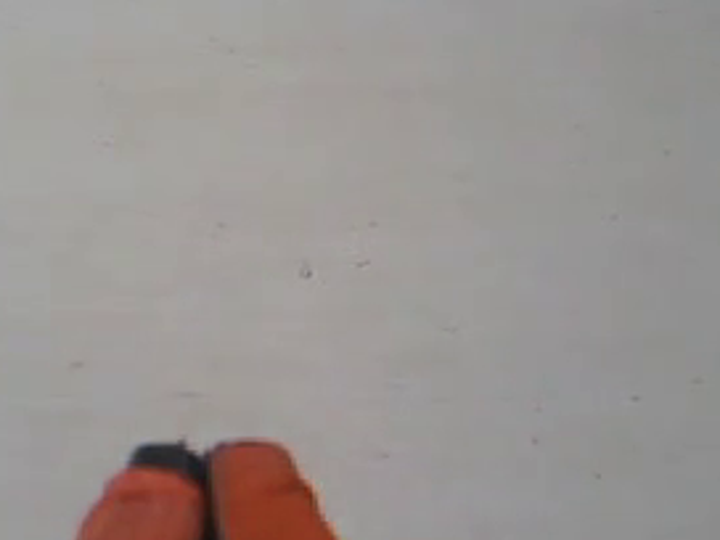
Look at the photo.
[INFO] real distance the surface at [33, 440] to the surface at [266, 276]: 95 mm
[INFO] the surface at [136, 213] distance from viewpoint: 439 mm
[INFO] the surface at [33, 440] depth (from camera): 356 mm
